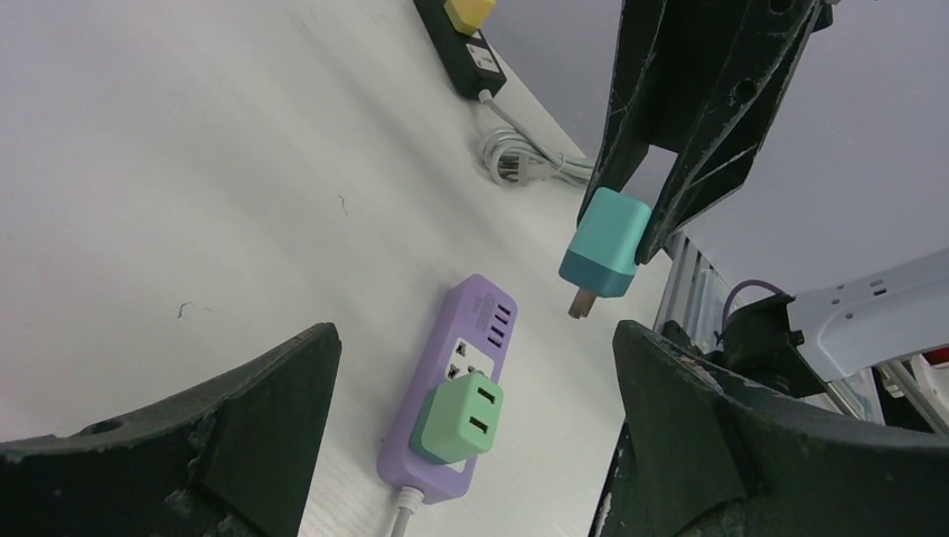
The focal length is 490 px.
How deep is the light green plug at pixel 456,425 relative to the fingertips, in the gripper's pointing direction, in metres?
0.016 m.
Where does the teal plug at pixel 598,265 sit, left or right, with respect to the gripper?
Right.
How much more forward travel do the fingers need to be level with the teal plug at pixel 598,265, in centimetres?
5.5 cm.
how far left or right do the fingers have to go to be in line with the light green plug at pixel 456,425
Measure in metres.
Left 0.011 m.
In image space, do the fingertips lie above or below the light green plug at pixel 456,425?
Above.
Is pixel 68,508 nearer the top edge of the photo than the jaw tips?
No.
